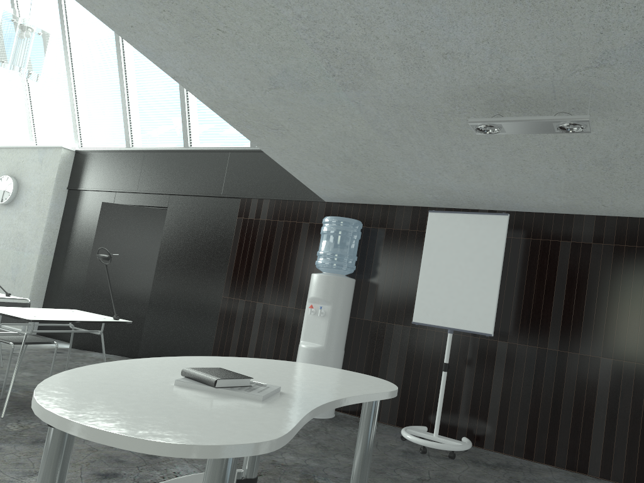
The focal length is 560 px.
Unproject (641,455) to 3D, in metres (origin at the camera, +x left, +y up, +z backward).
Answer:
(-2.34, -1.57, -4.08)

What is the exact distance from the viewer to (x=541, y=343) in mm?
4488

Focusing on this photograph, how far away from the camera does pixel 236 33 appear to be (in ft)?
9.92

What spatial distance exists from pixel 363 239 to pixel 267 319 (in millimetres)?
1317

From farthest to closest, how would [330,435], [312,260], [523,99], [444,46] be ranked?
[312,260]
[330,435]
[523,99]
[444,46]

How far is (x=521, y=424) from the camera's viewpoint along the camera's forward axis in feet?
14.7

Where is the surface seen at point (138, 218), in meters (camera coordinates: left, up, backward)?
(2.24, 0.28, -6.79)

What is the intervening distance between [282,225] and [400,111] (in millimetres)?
2610

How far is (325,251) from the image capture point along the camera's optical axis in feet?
16.5

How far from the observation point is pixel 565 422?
434 cm

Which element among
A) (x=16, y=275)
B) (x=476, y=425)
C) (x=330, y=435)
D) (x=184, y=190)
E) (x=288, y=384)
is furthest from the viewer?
(x=16, y=275)

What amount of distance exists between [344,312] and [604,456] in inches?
90.3

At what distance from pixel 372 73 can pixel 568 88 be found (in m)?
1.03

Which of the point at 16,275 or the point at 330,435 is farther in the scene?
the point at 16,275

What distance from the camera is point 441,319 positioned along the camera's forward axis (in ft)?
14.8

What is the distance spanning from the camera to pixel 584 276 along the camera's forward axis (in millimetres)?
4411

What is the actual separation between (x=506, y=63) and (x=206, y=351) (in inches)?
176

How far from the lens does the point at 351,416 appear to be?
5122 mm

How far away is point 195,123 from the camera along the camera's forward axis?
661cm

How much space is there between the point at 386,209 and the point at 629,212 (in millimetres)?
2030

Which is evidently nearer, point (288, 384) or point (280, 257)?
point (288, 384)

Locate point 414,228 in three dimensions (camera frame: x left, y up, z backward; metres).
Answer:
(-0.85, 0.12, -5.15)

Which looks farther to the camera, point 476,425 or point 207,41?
point 476,425
